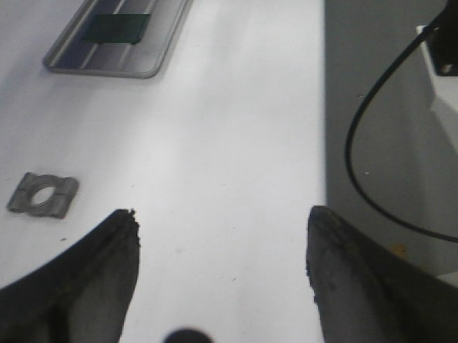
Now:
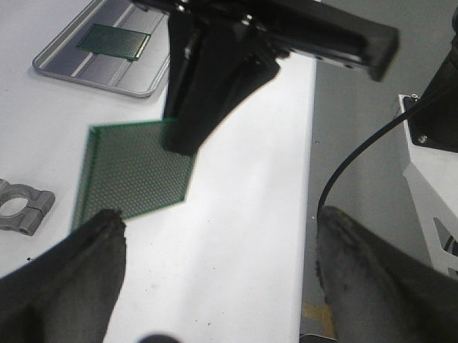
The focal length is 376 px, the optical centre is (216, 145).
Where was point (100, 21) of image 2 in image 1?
[101, 10]
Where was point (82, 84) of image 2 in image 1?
[91, 74]
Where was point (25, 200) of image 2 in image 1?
[53, 188]
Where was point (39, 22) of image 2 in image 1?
[45, 23]
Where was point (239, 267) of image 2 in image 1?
[258, 223]
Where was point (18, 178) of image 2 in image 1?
[44, 169]
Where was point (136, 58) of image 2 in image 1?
[139, 39]
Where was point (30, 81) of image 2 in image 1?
[43, 80]
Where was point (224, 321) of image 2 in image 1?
[248, 274]
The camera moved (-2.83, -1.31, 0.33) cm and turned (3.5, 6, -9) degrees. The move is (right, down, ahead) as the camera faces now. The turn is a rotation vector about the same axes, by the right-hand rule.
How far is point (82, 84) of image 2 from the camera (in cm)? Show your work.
Same point in image 1: (91, 74)
Lens distortion: small
Without the rotation = (91, 74) rotated by (-3.5, -6, 9) degrees = (59, 73)
Shift in x = 59 - 82 = -23 px
Pixels from centre = 59 - 216 = -157 px
Depth = (focal length × move right - pixels from centre × move ahead) / shift = (376 × (-2.83) - (-157) × 0.33) / (-23) = (-1064.08 - (-51.81)) / (-23) = -1012.27 / (-23) = 44.0 cm
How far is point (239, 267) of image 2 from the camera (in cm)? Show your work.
Same point in image 1: (258, 223)
Lens distortion: small
Without the rotation = (258, 223) rotated by (-3.5, -6, 9) degrees = (204, 249)
Shift in x = 204 - 239 = -35 px
Pixels from centre = 204 - 216 = -12 px
Depth = (focal length × move right - pixels from centre × move ahead) / shift = (376 × (-2.83) - (-12) × 0.33) / (-35) = (-1064.08 - (-3.96)) / (-35) = -1060.12 / (-35) = 30.3 cm
